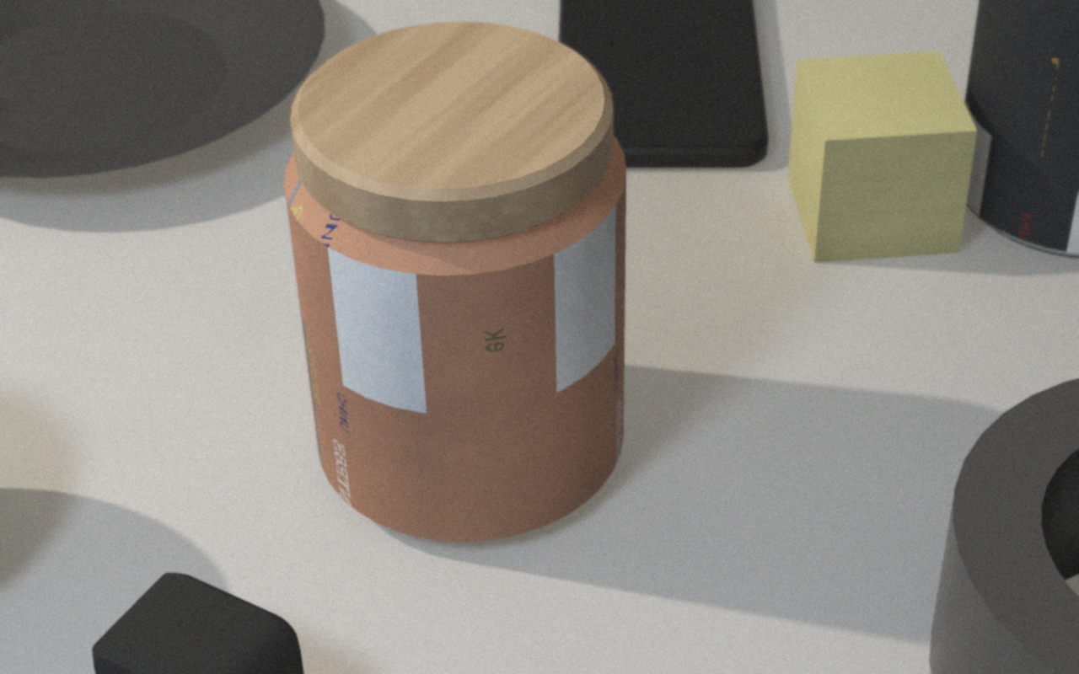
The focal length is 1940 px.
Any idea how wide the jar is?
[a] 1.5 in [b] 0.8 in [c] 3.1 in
c
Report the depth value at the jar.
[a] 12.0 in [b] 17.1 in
b
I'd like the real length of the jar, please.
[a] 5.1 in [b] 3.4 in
a
